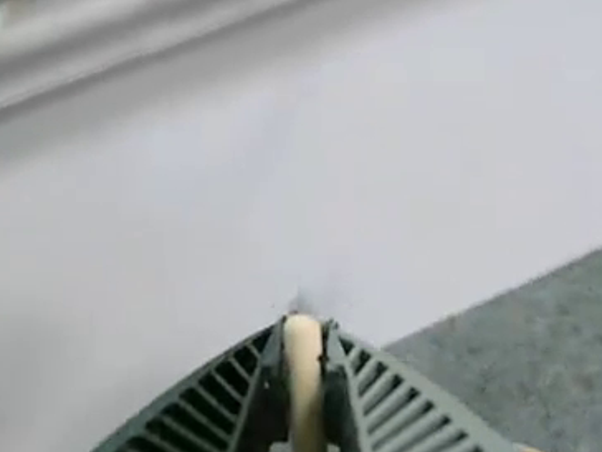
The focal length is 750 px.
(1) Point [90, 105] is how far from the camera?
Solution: 32.7 cm
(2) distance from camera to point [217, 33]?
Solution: 32.9 cm
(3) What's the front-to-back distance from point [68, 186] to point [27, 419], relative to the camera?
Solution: 6.5 cm
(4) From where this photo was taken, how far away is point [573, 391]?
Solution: 40.9 cm
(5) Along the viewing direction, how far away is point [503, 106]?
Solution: 40.9 cm
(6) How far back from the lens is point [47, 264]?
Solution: 36.2 cm
